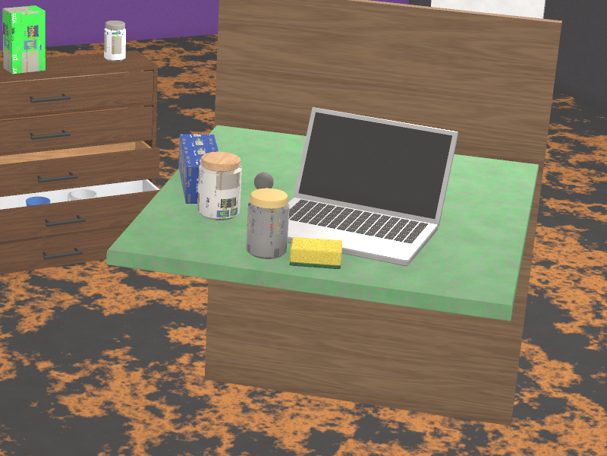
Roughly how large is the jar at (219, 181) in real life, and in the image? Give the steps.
Physical span ≈ 13.0 cm
Endpoints: (218, 220), (221, 152)
Span in pixels = √((221 - 218)² + (220 - 152)²) = 68 px
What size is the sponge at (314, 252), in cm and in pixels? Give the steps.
Physical span ≈ 8.9 cm
Endpoints: (291, 251), (341, 254)
Span in pixels = √((341 - 291)² + (254 - 251)²) = 50 px
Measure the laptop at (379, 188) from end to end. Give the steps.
Physical span ≈ 30.1 cm
Endpoints: (298, 172), (444, 201)
Span in pixels = √((444 - 298)² + (201 - 172)²) = 149 px
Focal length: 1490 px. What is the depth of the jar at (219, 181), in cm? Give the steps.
Depth = focal length · physical span / span in pixels = 1490 · 13.0 / 68 = 284.9 cm
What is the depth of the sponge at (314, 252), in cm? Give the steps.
Depth = focal length · physical span / span in pixels = 1490 · 8.9 / 50 = 265.2 cm
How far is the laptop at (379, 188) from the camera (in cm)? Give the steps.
Depth = focal length · physical span / span in pixels = 1490 · 30.1 / 149 = 301.0 cm
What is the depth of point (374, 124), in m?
2.929
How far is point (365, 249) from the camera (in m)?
2.734
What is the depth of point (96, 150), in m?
4.370
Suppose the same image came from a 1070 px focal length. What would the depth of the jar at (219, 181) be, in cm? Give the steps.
Depth = focal length · physical span / span in pixels = 1070 · 13.0 / 68 = 204.6 cm
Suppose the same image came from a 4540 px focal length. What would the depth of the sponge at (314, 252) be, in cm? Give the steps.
Depth = focal length · physical span / span in pixels = 4540 · 8.9 / 50 = 808.1 cm
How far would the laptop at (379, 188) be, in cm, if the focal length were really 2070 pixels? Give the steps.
Depth = focal length · physical span / span in pixels = 2070 · 30.1 / 149 = 418.2 cm
